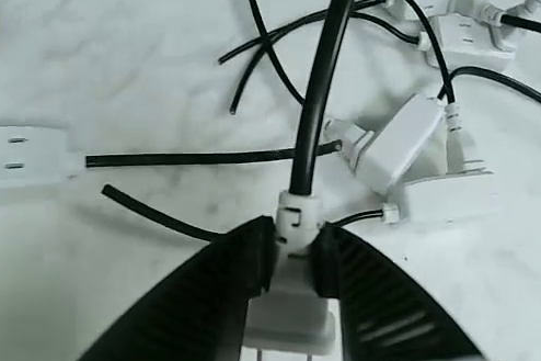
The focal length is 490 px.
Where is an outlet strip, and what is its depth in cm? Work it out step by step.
Location: (10, 158)
Edge pixels: (19, 126), (19, 187)
Apparent size = 187 - 126 = 61 px
True size: about 2.8 cm
Depth = focal length * true size / apparent size = 490 * 2.8 / 61 = 22.5 cm
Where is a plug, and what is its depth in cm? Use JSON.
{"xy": [286, 315], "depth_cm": 12.8}
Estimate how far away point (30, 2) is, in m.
0.257
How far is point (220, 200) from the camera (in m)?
0.234
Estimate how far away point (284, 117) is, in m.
0.261
